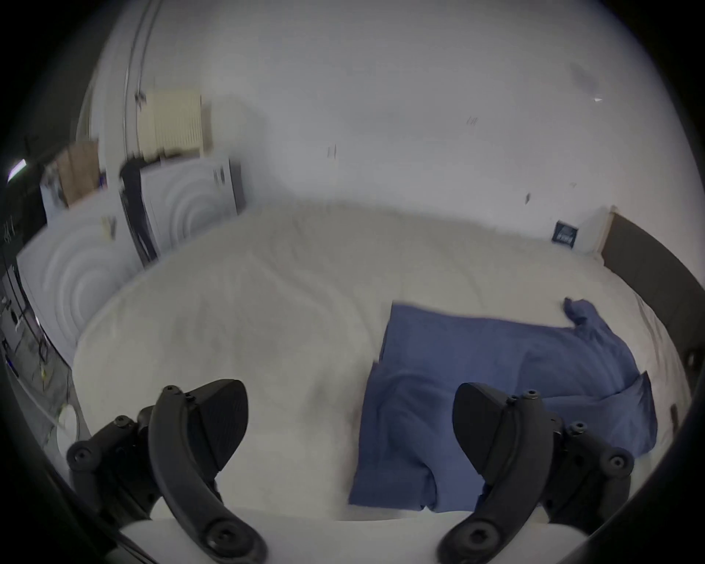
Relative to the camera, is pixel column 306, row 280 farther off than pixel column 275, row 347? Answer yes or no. Yes
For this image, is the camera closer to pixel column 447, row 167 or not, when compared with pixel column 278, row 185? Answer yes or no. Yes
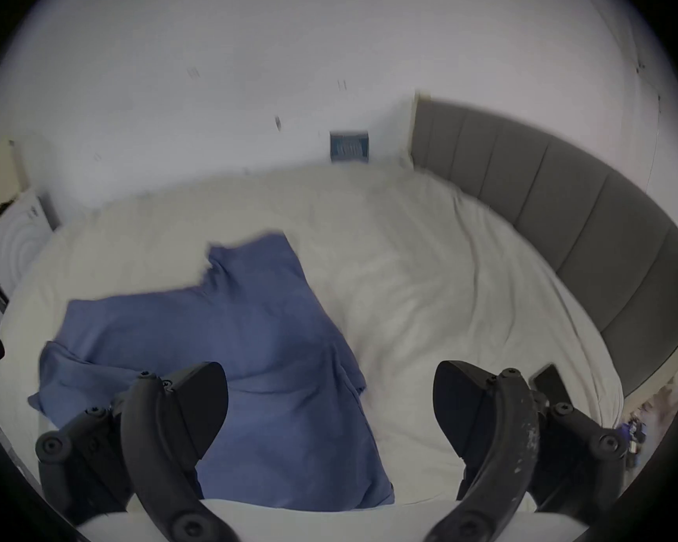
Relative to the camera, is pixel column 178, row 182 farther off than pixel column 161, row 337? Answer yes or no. Yes
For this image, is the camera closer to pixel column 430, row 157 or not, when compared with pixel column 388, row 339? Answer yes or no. No
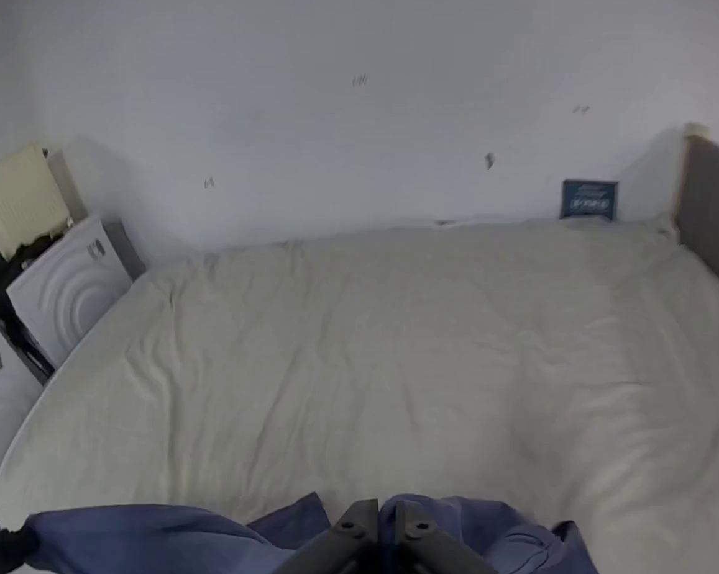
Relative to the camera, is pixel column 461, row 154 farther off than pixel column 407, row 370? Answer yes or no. Yes
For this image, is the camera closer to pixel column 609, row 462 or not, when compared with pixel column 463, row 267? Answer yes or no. Yes
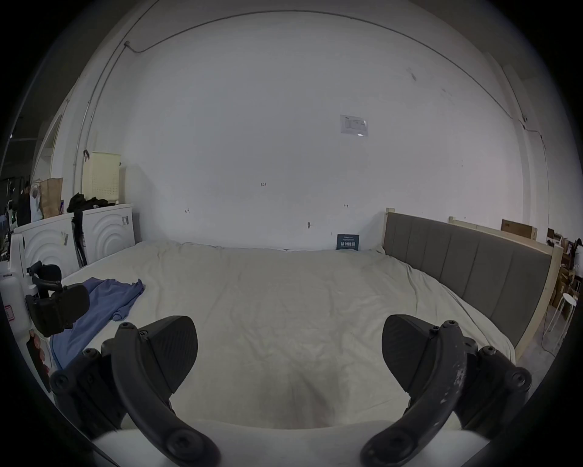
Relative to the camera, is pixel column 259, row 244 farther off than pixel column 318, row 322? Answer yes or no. Yes
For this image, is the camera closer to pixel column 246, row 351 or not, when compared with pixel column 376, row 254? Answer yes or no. Yes
